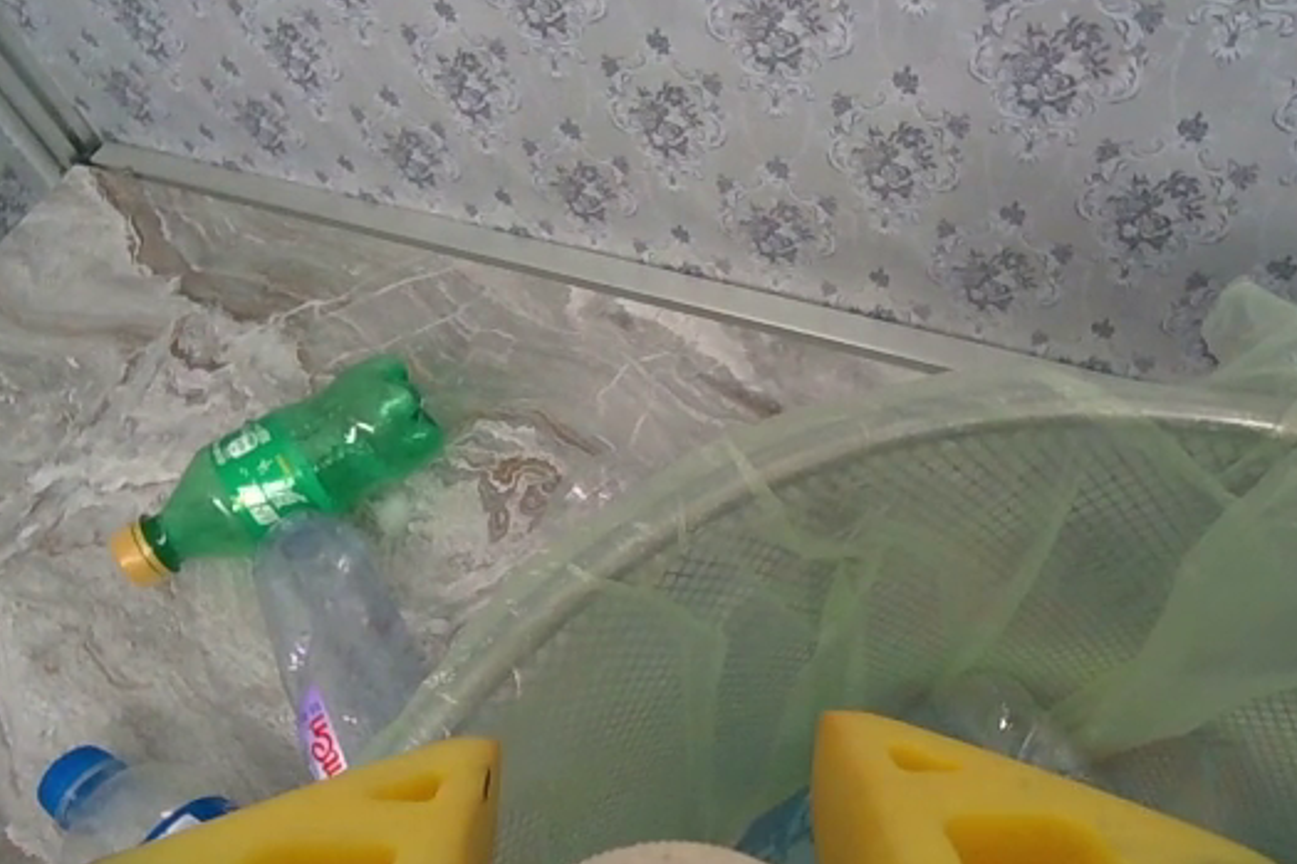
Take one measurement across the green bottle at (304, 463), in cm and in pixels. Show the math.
True size ≈ 15.8 cm
Edge pixels: (119, 565), (420, 400)
Size in pixels = √((420 - 119)² + (565 - 400)²) = 343 px
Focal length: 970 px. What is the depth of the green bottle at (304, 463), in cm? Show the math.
Distance from the camera = focal length · true size / size in pixels = 970 · 15.8 / 343 = 44.7 cm
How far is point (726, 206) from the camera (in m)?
0.527
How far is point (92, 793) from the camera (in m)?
0.392
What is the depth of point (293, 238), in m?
0.614
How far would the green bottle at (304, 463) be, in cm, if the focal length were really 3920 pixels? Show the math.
Distance from the camera = focal length · true size / size in pixels = 3920 · 15.8 / 343 = 180.6 cm
